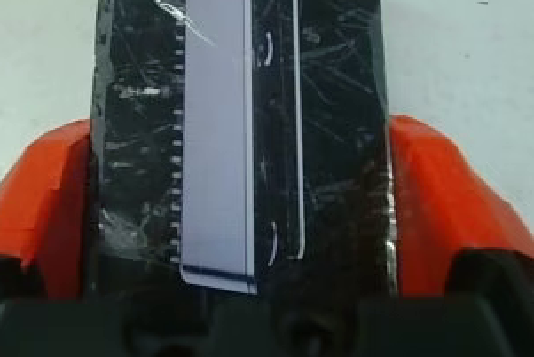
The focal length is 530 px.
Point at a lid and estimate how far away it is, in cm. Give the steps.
Position in the image: (235, 55)
Opposite edges: (96, 46), (380, 56)
Span in the image = √((380 - 96)² + (56 - 46)²) = 284 px
Real span ≈ 6.0 cm
Distance = focal length · real span / span in the image = 530 · 6.0 / 284 = 11.2 cm
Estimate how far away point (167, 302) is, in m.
0.099
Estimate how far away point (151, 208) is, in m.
0.104
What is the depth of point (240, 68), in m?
0.111
